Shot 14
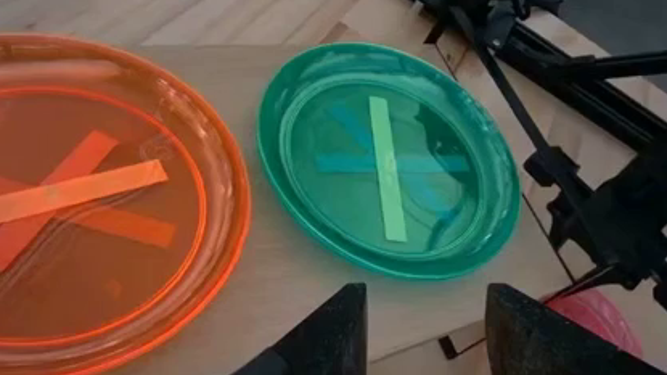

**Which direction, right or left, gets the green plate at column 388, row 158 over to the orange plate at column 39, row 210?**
left

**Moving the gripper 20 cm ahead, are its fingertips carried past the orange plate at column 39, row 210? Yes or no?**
yes

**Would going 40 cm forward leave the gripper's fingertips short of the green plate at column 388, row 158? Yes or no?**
no

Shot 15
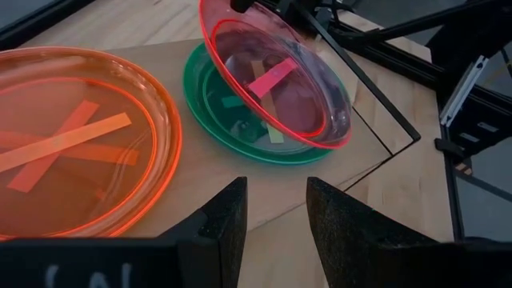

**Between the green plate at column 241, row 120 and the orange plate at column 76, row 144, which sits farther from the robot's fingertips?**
orange plate

